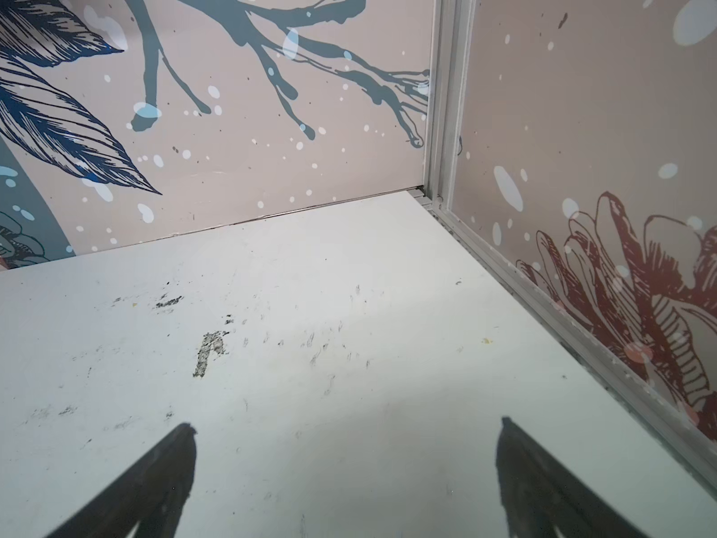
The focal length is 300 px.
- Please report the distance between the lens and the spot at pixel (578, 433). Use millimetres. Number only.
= 199
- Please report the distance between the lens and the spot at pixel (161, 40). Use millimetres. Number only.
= 345
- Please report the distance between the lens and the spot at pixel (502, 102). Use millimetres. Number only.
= 357
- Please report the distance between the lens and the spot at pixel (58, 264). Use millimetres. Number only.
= 380
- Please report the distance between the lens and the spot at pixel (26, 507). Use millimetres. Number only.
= 179
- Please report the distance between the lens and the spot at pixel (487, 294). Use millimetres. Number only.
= 298
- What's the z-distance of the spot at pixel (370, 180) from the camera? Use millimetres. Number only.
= 505
